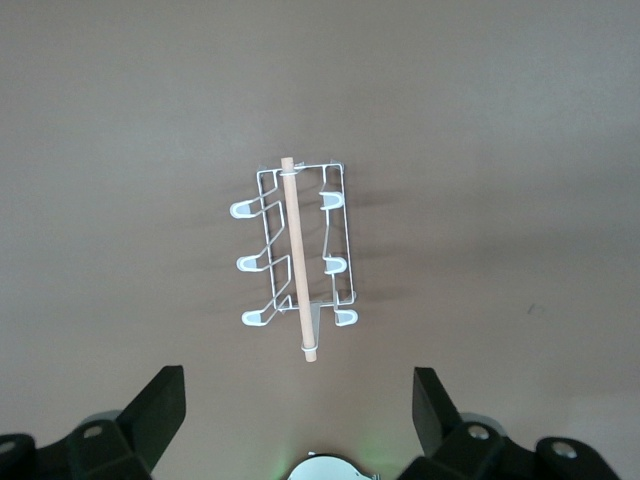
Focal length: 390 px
* **the wooden rod sideways distance from gripper:** Left 3.0 cm.
* **viewer distance to the wooden rod:** 43.4 cm.
* **vertical aim offset for the wooden rod, gripper frame:** Up 13.0 cm.
